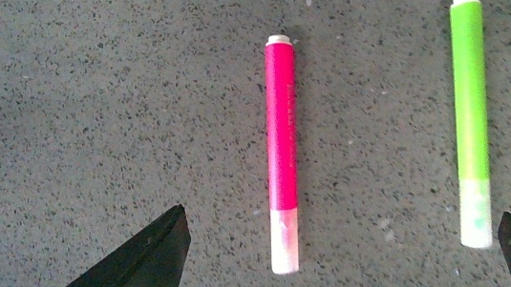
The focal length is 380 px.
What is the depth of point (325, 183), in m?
0.216
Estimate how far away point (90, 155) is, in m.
0.240
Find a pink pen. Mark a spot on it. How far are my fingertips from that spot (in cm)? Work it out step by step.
Where the fingertips would meet: at (335, 218), depth ≈ 10.0 cm
Pink pen: at (279, 48), depth ≈ 20.8 cm
Ahead = object depth - fingertip depth = 20.8 - 10.0 = 10.8 cm
Right of the fingertips ≈ -2.2 cm
Down from the fingertips ≈ -6.9 cm
Straight-line distance = √(ahead² + right² + down²) = √(10.8² + (-2.2)² + (-6.9)²) = 13.0 cm
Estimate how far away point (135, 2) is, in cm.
23.7
